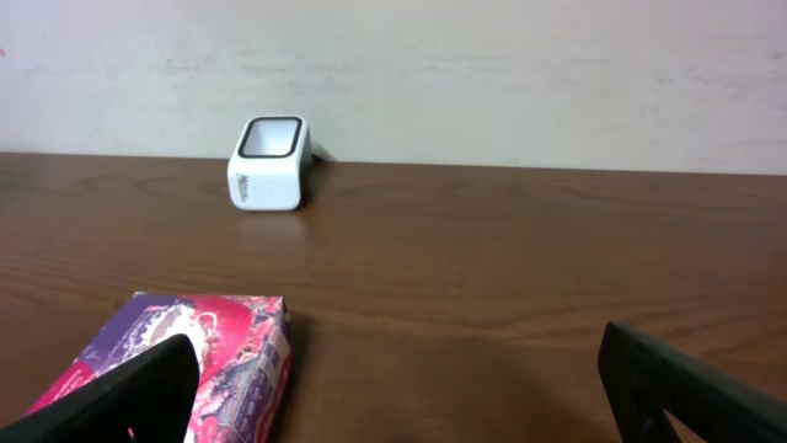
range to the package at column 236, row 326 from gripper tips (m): 0.186
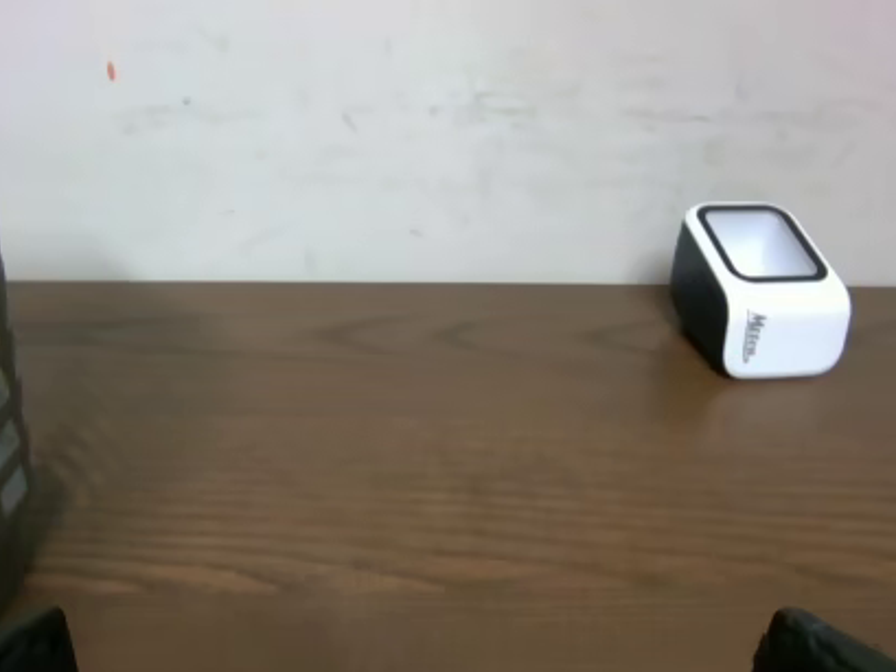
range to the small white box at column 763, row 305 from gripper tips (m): 0.436
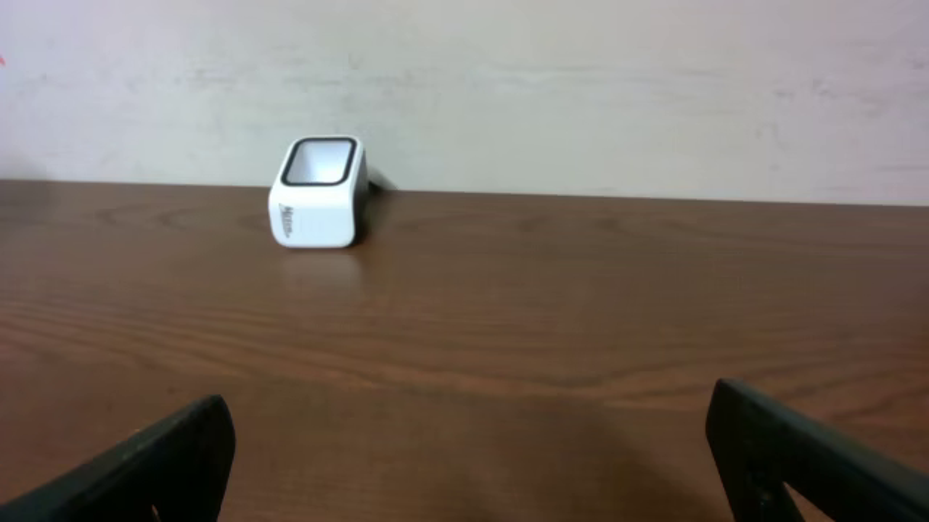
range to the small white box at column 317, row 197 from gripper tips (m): 0.408
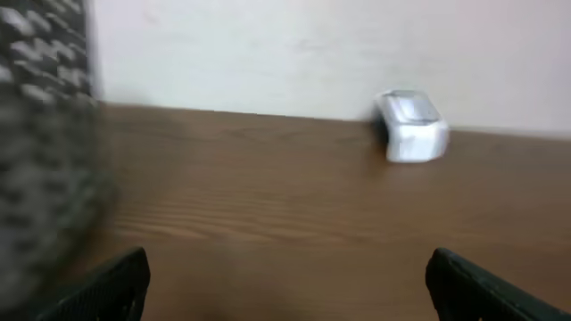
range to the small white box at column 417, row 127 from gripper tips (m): 0.446
